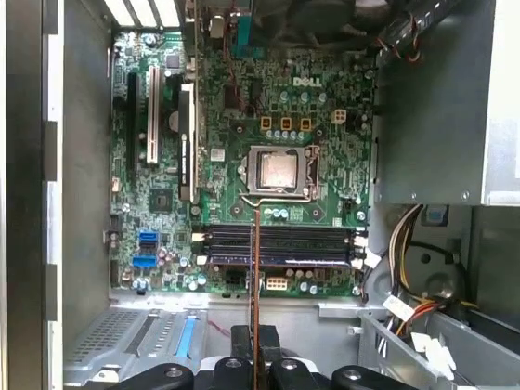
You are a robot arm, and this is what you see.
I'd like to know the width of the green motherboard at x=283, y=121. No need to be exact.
Approximately 245 millimeters.
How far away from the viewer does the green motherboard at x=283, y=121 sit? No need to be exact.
Approximately 338 millimeters.
